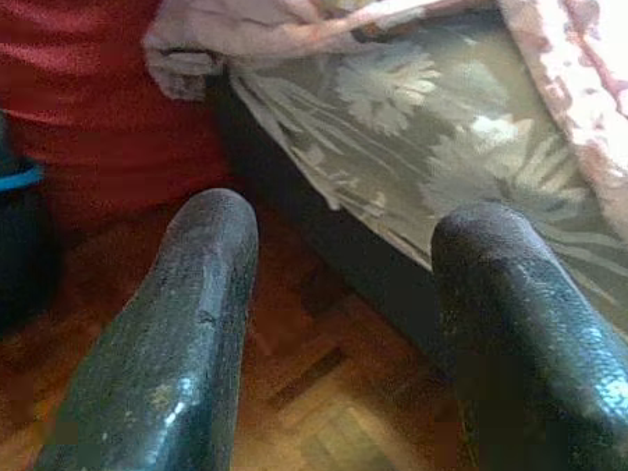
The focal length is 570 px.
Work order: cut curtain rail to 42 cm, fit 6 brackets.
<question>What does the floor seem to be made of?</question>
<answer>Wood, in small blocks.</answer>
<question>which one is more distant the surface at (x=542, y=123) or the wooden floor @ (x=316, y=421)</question>
<answer>the wooden floor @ (x=316, y=421)</answer>
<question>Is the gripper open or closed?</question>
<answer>It's open.</answer>
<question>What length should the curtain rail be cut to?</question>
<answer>42 cm</answer>
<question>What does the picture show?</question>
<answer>Two dark gripper fingers point toward a floral-patterned, fabric-covered item with pink cloth on it, with something red and a dark object with a blue edge to the left, above a patterned wooden floor.</answer>
